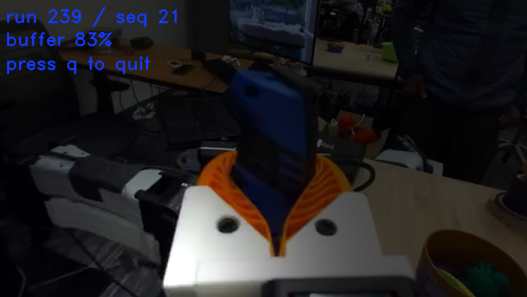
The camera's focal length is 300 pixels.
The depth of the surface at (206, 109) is 1.08 m.
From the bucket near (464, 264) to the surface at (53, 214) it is 0.67 m.
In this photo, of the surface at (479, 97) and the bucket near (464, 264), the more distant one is the surface at (479, 97).
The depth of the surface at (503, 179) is 2.55 m.
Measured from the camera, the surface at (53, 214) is 0.44 m away.
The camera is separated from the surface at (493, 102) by 1.19 m.
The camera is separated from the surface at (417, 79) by 1.30 m.
